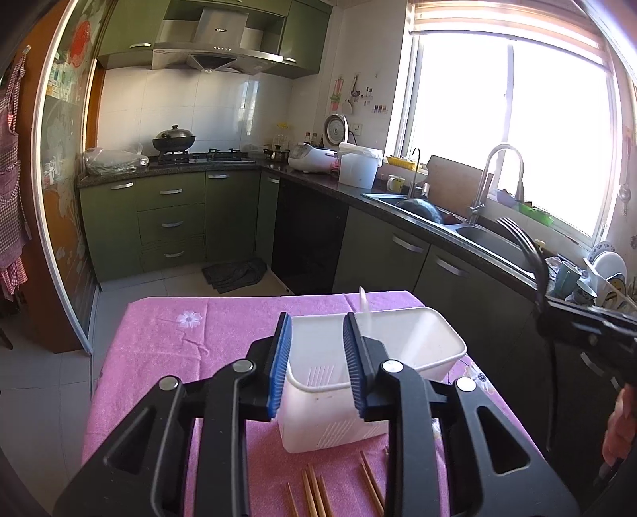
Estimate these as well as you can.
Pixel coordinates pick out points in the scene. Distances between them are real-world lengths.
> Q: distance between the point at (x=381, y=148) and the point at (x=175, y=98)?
1.64 metres.
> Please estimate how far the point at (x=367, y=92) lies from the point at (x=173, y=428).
1.88 metres.
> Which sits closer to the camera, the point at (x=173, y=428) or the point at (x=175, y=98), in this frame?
The point at (x=173, y=428).
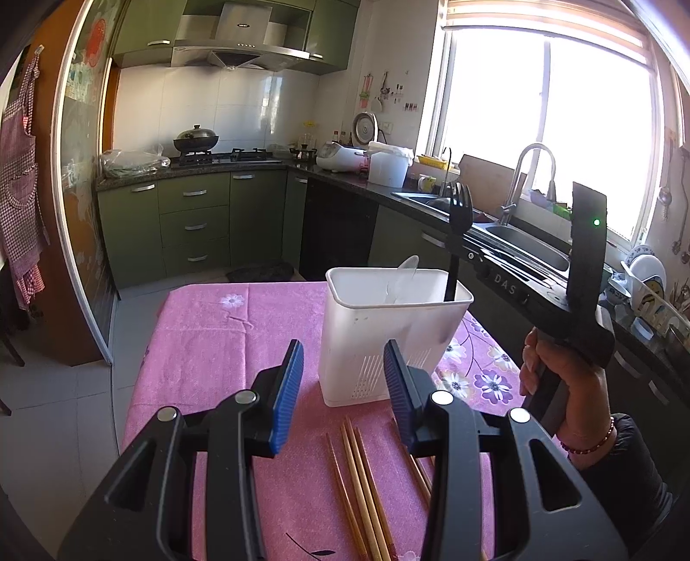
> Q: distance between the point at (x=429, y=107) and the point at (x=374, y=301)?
1.65 metres.
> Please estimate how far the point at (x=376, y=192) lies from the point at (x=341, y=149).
0.50 metres.
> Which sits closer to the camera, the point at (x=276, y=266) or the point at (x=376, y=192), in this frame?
The point at (x=376, y=192).
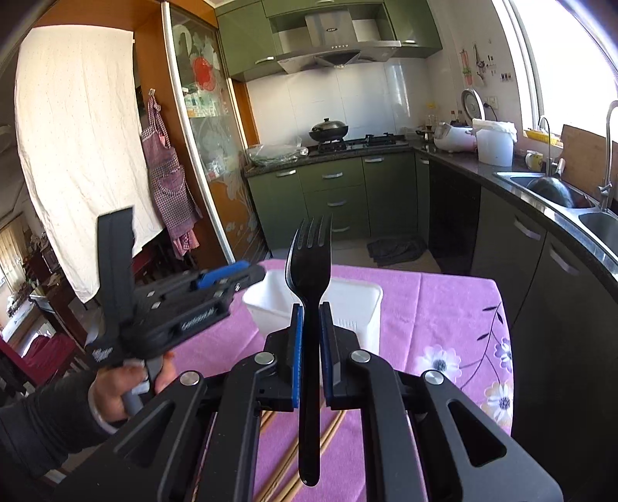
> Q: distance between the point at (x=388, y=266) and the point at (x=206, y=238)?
1.27 metres.
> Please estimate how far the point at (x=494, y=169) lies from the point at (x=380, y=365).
1.13 metres.
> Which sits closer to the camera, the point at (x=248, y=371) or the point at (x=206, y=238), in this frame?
The point at (x=248, y=371).
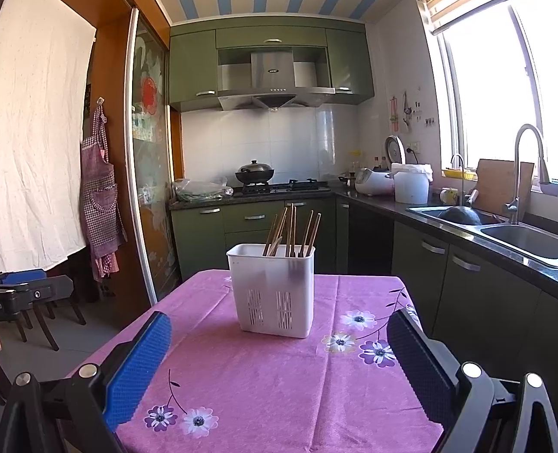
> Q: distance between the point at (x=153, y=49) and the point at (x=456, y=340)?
2.48 metres.
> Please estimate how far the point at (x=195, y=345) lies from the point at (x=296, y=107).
2.41 metres.
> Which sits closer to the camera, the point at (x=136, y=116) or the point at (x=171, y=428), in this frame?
The point at (x=171, y=428).
